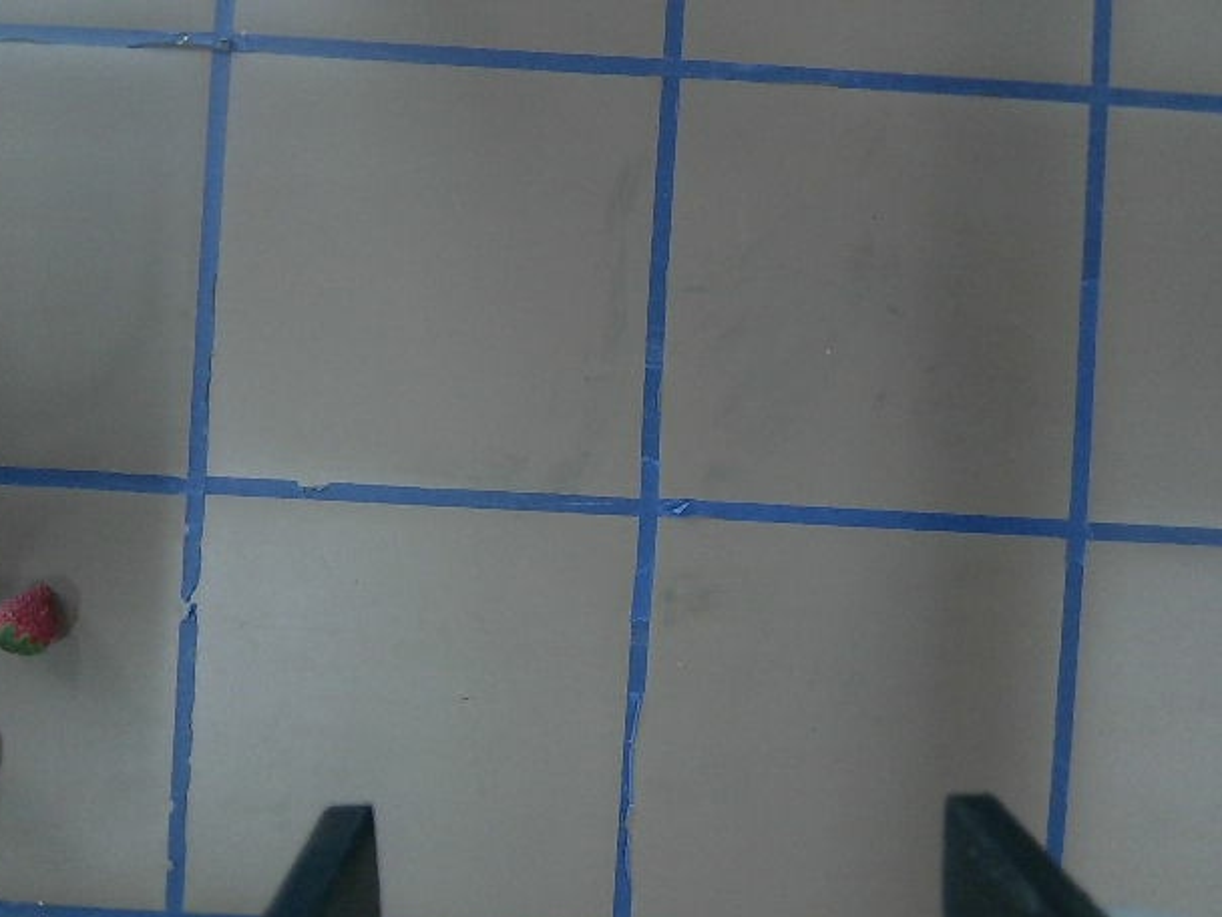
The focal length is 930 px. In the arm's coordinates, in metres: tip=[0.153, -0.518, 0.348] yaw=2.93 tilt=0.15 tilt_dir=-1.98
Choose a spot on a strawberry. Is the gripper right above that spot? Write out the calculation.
Strawberry: pixel (25, 622)
Spot straight below the gripper: (596, 622)
Gap right in the picture: about -0.291 m
Gap up in the picture: about 0.010 m
Picture right, in the arm's axes = (cos(yaw), sin(yaw)) = (cos(2.93), sin(2.93)) = (-0.978, 0.210)
Picture up, in the arm's axes = (-sin(yaw), cos(yaw)) = (-0.210, -0.978)
Move = gap right * picture right + gap up * picture up = -0.291 * (-0.978, 0.210) + 0.010 * (-0.210, -0.978) = (0.282, -0.071) m
New position = tip + move = (0.153, -0.518) + (0.282, -0.071) = (0.435, -0.589) m
Distance to move = sqrt(0.282^2 + (-0.071)^2) = 0.291 m
Lined up (within 0.02 m)? 0.291 >= 0.02, so no
